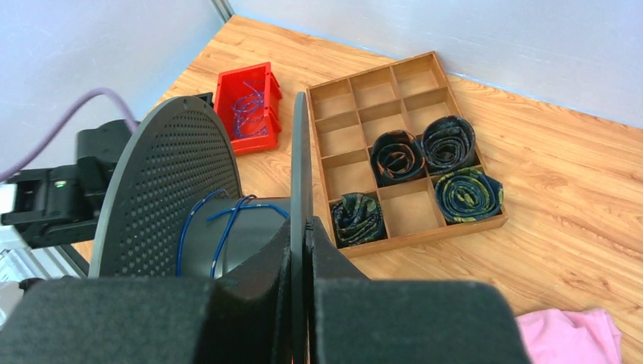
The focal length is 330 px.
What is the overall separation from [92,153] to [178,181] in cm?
20.6

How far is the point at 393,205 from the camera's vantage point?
56.0 cm

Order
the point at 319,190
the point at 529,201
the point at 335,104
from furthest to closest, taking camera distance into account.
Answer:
the point at 335,104, the point at 319,190, the point at 529,201

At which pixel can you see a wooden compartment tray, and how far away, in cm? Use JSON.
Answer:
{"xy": [433, 231], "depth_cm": 48.0}

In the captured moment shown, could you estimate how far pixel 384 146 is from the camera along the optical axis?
21.40 inches

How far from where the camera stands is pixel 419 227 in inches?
21.01

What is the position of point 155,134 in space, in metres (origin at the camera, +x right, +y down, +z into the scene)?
(-0.068, -0.019, 0.135)

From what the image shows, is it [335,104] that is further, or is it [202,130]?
[335,104]

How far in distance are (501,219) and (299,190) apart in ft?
1.486

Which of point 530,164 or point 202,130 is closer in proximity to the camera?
point 202,130

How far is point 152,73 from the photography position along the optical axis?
2.757 ft

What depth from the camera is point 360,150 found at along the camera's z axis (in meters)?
0.575

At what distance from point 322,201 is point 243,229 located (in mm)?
443

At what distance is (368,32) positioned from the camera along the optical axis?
68.7 cm

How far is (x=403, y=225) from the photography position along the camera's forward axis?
0.540m

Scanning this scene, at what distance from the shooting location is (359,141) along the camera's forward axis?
24.82 inches

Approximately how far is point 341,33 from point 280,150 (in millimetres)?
308

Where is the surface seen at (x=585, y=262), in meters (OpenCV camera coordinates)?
(0.379, 0.116, 0.458)
